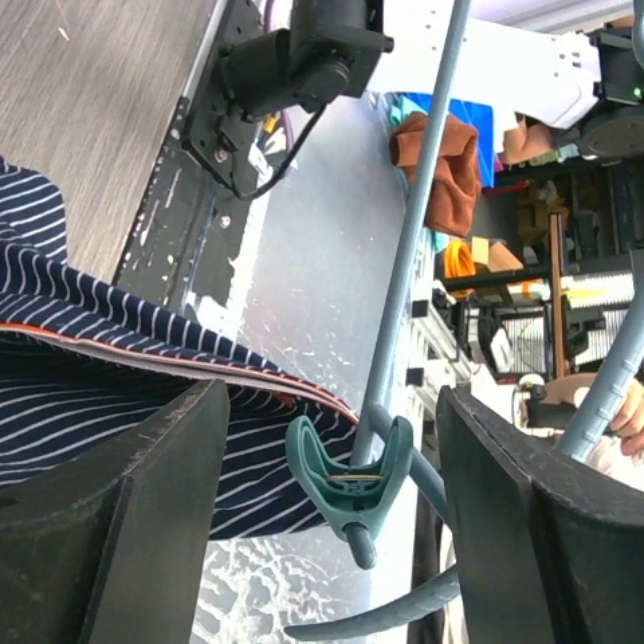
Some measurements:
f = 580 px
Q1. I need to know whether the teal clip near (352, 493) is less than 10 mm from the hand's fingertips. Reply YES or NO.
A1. NO

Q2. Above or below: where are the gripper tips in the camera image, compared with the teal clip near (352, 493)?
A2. above

